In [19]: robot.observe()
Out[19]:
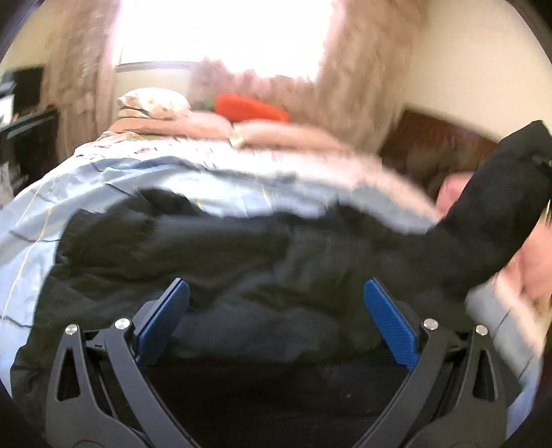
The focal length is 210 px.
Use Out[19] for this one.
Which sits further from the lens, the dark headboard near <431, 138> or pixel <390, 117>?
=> Pixel <390, 117>
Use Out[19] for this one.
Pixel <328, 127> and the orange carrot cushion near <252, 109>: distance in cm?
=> 58.2 cm
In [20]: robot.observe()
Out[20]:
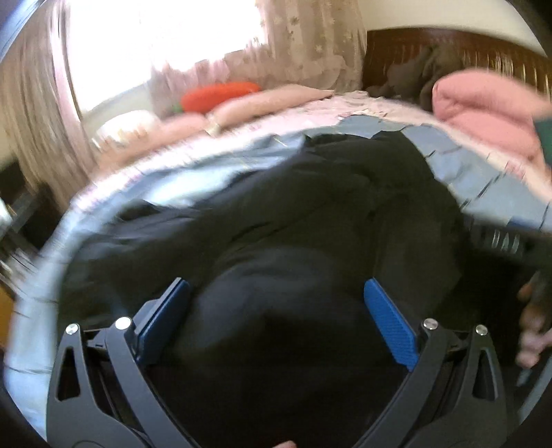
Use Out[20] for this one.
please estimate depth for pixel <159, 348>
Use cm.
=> 7.0 cm
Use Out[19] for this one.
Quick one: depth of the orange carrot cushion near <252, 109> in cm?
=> 111.7 cm
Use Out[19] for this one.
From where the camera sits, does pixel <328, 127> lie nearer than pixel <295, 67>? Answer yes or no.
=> No
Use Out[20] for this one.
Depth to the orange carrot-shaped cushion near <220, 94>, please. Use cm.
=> 102.8 cm
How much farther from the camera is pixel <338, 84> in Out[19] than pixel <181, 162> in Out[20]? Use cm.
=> 62.5 cm
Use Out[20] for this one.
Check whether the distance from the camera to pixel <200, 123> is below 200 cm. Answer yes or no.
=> Yes
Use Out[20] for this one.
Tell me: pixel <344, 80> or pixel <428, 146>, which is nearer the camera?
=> Pixel <428, 146>
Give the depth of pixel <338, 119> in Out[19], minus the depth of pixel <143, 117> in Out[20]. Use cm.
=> 53.7 cm
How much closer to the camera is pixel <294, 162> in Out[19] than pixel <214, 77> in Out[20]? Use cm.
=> 22.5 cm
